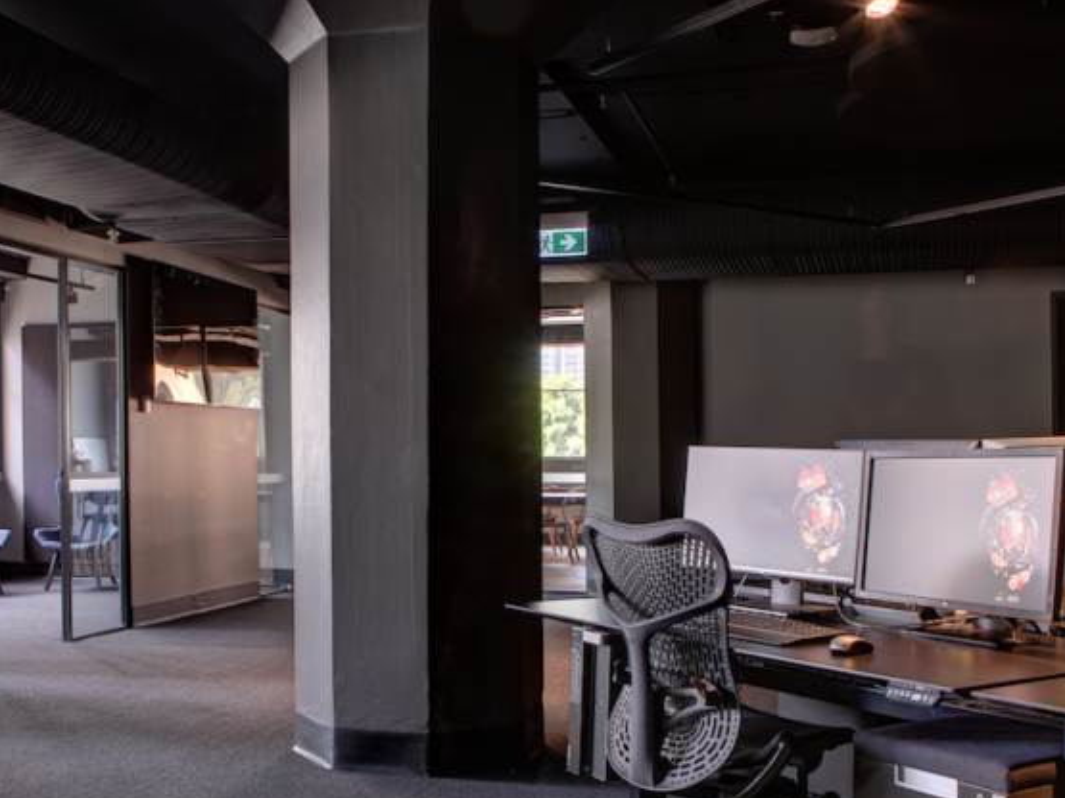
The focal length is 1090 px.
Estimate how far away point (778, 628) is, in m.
3.403
